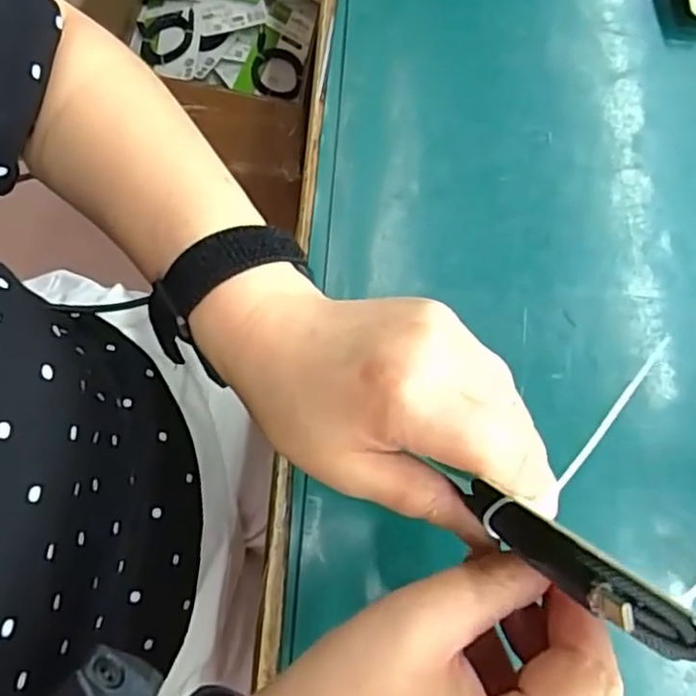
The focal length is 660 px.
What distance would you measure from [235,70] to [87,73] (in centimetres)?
72.8

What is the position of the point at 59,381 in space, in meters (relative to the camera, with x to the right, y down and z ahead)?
(-0.115, 0.013, 0.266)

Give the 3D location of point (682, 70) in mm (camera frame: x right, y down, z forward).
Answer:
(226, -188, 436)

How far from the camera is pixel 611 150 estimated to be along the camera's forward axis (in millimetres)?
412

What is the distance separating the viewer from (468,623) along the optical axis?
21.7 cm

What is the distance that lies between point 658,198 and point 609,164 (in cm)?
3.6

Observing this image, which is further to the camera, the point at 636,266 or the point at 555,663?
the point at 636,266

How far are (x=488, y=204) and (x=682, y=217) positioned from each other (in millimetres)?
121

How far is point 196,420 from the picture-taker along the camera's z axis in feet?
1.48

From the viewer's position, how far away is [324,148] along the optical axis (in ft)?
1.28

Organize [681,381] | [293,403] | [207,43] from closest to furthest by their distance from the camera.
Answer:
[293,403] < [681,381] < [207,43]

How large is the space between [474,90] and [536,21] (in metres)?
0.08

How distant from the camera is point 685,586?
34.6 centimetres

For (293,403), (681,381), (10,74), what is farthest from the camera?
(681,381)

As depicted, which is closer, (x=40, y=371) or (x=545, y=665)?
(x=545, y=665)

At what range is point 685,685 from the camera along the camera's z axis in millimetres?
339

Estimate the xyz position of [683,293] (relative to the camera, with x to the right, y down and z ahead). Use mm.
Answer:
(196, -33, 392)

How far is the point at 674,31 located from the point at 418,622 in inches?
16.86

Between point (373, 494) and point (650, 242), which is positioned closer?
point (373, 494)

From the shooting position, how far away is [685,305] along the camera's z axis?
39.0cm

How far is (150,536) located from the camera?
39.5cm

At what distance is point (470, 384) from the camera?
226 mm

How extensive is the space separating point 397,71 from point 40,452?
30.7 centimetres
